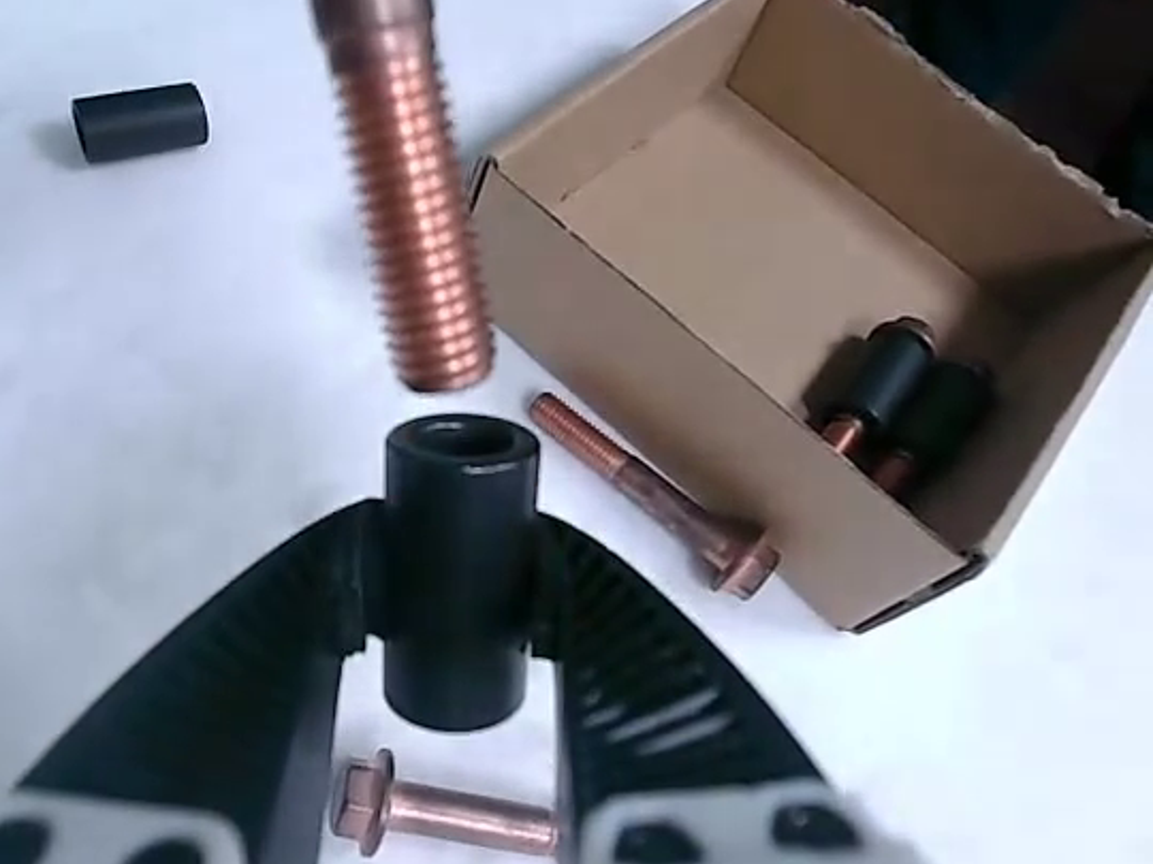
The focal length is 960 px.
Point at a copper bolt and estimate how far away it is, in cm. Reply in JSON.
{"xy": [402, 203], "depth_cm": 9.3}
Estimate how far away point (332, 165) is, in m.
0.30
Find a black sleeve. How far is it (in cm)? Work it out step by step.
Location: (455, 513)
Opposite edges: (445, 730), (471, 415)
Apparent size = √((471 − 445)² + (730 − 415)²) = 316 px
Actual size ≈ 4.1 cm
Depth = focal length × actual size ÷ apparent size = 960 × 4.1 ÷ 316 = 12.5 cm
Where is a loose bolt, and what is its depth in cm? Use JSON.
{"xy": [438, 813], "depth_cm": 20.1}
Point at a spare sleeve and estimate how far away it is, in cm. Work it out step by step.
Location: (141, 122)
Opposite edges: (76, 132), (209, 114)
Apparent size = √((209 − 76)² + (132 − 114)²) = 134 px
Actual size ≈ 3.6 cm
Depth = focal length × actual size ÷ apparent size = 960 × 3.6 ÷ 134 = 25.8 cm
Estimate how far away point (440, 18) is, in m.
0.34
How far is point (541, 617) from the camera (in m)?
0.12
